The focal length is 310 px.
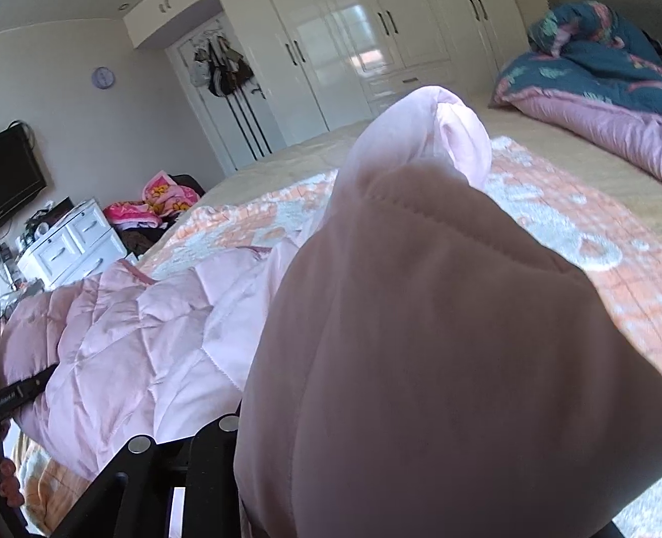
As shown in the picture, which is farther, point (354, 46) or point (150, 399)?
point (354, 46)

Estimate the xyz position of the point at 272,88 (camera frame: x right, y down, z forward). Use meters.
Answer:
(-0.499, -1.539, 2.285)

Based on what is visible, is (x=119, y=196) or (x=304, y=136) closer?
(x=119, y=196)

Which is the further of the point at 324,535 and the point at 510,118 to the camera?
the point at 510,118

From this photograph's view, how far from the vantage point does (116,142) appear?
1856 mm

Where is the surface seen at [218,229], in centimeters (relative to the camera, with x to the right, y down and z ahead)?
(-28.8, -10.4, 75.6)

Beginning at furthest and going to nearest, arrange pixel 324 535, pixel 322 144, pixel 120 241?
pixel 120 241 > pixel 322 144 > pixel 324 535

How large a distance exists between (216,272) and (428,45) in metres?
2.584

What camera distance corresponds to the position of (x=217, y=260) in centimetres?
29.4

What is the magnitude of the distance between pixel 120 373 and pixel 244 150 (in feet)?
11.150

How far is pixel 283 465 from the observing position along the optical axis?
61mm

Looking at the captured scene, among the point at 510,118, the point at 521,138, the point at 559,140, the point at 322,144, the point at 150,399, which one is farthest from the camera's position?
the point at 322,144

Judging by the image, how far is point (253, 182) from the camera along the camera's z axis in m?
1.138

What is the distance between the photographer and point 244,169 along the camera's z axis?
5.166 feet

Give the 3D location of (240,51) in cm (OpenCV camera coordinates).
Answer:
(-90.4, -218.2, 242.5)

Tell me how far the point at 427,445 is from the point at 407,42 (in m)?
2.693

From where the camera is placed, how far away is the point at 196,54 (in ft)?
8.167

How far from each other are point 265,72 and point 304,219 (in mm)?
2309

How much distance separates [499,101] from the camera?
36.00 inches

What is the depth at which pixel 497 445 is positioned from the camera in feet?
0.151

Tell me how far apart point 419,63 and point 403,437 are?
2682mm

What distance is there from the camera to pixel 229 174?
3361 mm
